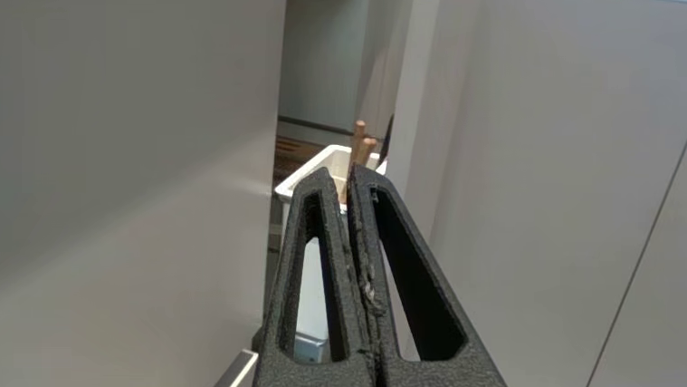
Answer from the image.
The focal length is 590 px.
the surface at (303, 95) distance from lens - 79.6 cm
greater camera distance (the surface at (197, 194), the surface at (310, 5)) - the surface at (310, 5)
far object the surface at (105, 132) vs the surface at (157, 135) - the surface at (157, 135)
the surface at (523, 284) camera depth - 87.6 cm
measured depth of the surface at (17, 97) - 22.9 cm
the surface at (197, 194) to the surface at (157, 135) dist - 7.1 cm
